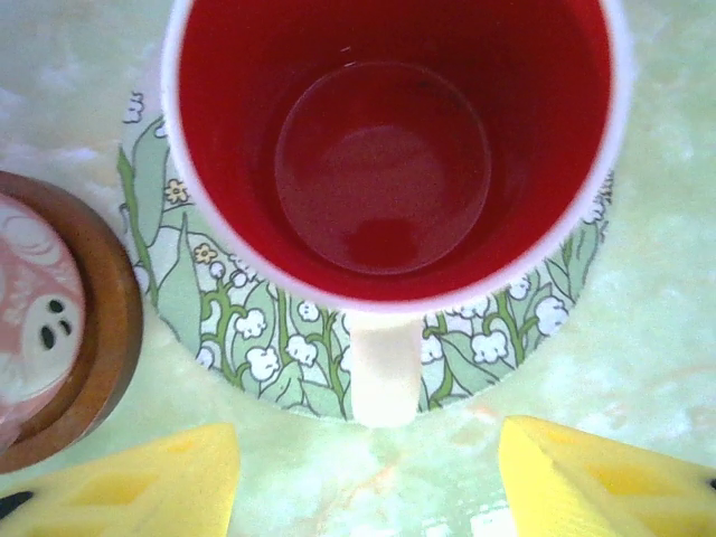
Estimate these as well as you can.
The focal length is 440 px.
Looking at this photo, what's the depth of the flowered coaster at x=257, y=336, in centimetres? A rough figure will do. roughly 16 cm
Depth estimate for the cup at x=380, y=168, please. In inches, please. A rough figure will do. roughly 6 in
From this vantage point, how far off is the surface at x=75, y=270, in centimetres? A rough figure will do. roughly 15 cm
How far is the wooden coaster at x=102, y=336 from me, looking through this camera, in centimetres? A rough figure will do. roughly 15 cm
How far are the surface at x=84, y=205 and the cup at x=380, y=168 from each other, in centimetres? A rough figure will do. roughly 11 cm
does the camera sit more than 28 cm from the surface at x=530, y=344 no
